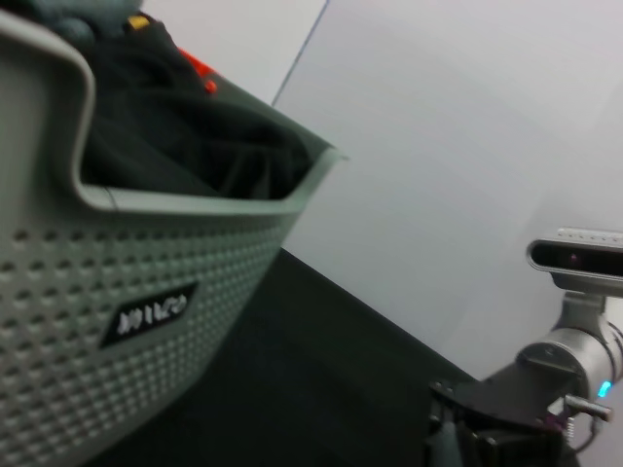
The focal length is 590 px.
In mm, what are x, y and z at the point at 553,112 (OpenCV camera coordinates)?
(327, -164, 788)

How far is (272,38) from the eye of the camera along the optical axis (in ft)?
2.587

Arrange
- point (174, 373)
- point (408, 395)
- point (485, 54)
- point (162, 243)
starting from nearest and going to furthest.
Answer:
point (162, 243)
point (174, 373)
point (408, 395)
point (485, 54)

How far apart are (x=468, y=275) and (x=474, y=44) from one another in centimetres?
31.5

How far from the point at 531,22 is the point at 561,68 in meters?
0.071

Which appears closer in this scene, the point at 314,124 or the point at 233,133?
the point at 233,133

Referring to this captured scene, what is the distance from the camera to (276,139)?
325mm

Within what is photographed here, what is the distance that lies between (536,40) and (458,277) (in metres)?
0.332

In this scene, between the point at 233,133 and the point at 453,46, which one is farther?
the point at 453,46

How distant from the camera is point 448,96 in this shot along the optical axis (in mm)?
814

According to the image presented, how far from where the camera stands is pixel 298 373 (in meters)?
0.482

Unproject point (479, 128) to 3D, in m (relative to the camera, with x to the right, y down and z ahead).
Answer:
(0.237, -0.146, 0.810)

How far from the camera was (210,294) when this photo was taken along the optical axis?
286mm

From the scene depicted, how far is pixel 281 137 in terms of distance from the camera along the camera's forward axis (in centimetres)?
32.8

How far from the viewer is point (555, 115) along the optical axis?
0.789 meters

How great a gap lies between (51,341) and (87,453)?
0.097 meters

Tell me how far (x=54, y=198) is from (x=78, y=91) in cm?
3.5

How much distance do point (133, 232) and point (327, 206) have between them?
67.9 centimetres

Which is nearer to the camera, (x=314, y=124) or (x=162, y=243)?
(x=162, y=243)

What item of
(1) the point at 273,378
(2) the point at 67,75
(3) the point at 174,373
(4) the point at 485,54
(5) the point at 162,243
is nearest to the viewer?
(2) the point at 67,75

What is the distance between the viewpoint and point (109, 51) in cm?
34.3

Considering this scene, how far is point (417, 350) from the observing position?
2.313ft

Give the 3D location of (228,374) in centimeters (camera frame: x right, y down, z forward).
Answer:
(-5.4, 9.8, 42.1)
